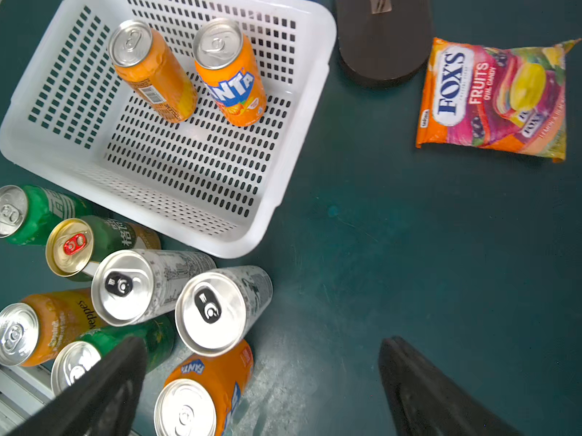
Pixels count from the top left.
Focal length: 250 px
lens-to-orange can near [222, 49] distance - 25.2 cm
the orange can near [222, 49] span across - 6.1 cm
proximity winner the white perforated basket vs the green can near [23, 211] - the green can
